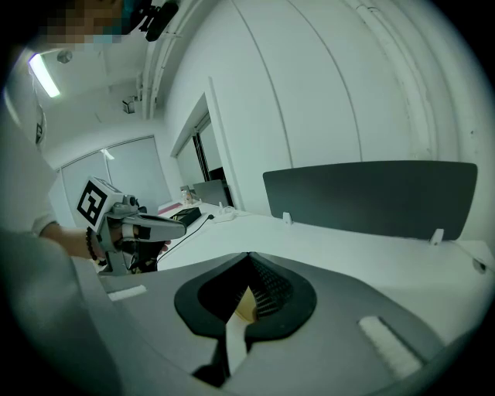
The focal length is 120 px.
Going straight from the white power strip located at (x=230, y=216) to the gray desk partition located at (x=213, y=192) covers 404mm.
